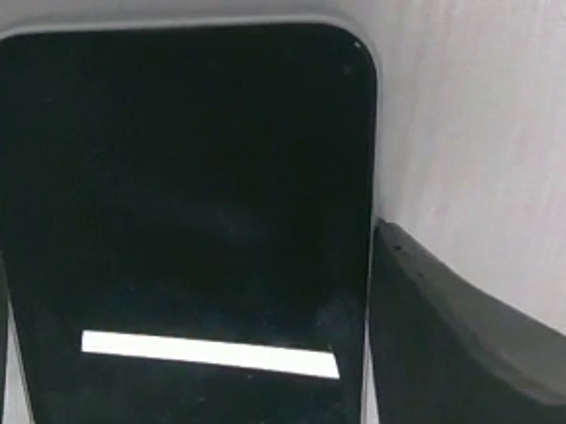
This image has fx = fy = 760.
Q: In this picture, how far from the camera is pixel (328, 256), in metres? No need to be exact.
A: 0.15 m.
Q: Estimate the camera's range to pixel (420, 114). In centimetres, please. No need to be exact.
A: 14 cm.
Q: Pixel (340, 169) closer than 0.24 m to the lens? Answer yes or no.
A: Yes.
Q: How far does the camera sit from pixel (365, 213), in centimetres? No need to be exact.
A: 14 cm.
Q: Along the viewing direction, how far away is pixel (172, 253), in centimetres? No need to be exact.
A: 14 cm.
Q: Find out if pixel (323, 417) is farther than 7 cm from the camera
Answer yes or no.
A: Yes.
